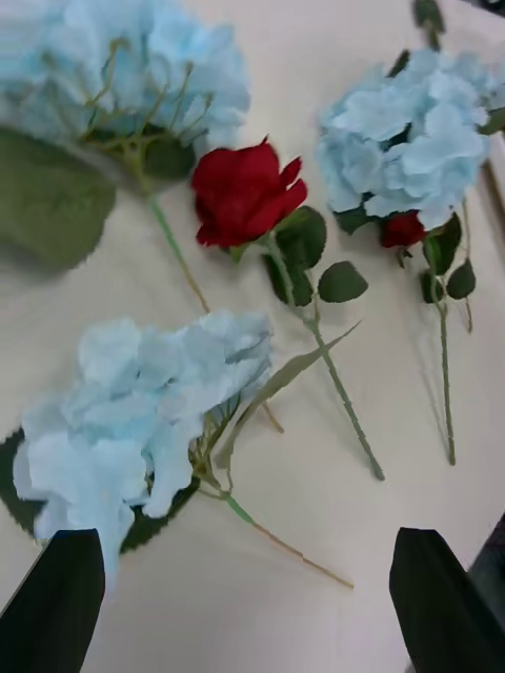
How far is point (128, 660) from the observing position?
237mm

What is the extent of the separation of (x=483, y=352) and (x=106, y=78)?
530 millimetres

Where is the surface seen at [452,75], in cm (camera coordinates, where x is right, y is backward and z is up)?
(18.8, -37.8, 24.3)

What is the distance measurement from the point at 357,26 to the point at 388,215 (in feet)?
0.876

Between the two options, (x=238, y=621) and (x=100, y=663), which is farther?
(x=238, y=621)

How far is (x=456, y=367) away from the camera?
0.498 metres

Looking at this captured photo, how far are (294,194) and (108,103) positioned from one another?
0.419 feet

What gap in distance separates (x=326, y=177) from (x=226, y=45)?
187mm

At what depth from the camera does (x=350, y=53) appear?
0.476 m

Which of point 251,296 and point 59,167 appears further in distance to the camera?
point 251,296

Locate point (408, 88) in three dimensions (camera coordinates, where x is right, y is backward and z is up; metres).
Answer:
(0.145, -0.374, 0.228)

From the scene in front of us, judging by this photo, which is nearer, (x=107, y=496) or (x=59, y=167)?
(x=107, y=496)

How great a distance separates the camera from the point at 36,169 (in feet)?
0.787

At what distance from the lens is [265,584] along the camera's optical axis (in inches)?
11.71

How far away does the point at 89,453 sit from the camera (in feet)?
0.572

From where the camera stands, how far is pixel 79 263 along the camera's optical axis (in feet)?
0.844

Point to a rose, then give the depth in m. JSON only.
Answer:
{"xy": [244, 196], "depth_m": 0.273}

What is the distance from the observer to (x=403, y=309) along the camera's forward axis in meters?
0.452
